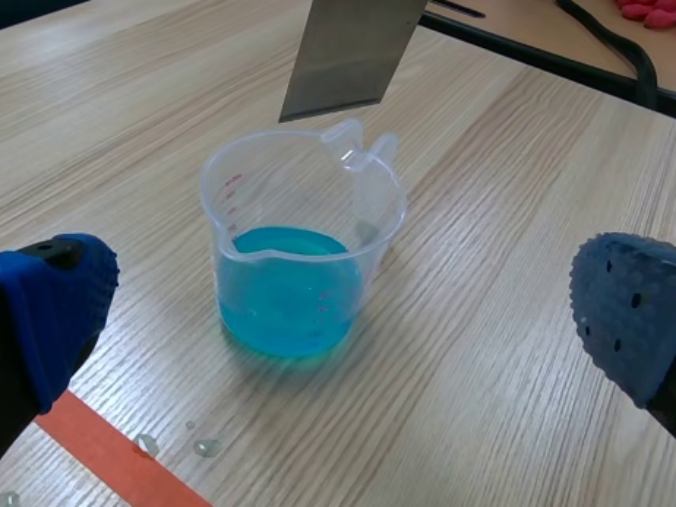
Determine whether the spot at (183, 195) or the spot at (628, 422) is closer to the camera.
spot at (628, 422)
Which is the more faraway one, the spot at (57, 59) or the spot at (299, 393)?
spot at (57, 59)
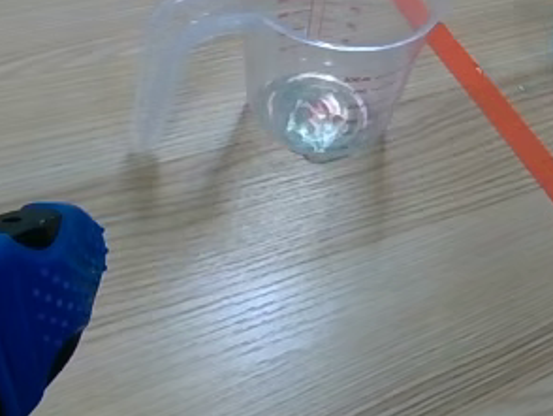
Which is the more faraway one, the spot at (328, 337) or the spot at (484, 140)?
spot at (484, 140)
